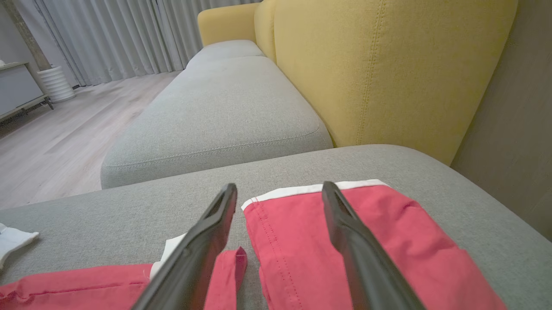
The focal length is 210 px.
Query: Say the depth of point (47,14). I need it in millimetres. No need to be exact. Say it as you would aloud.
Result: Two thousand four hundred eighty-nine millimetres
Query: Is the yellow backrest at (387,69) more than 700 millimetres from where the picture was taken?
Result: No
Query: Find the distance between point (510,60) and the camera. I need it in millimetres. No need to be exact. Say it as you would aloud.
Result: Three hundred eighty-seven millimetres
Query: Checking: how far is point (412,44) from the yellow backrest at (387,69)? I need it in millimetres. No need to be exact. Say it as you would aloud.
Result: Fifty millimetres
